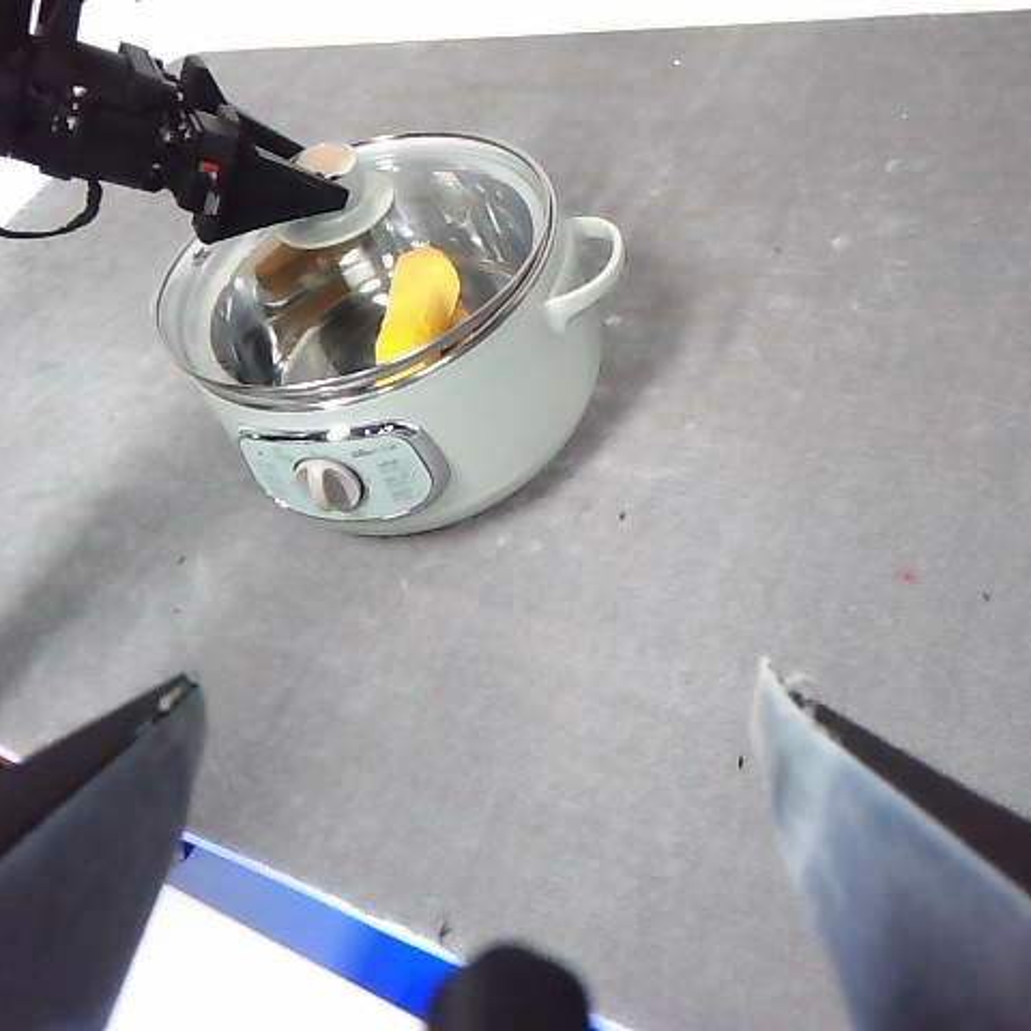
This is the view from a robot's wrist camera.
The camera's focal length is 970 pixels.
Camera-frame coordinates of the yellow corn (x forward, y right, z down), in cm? [60.4, -4.9, -13.2]
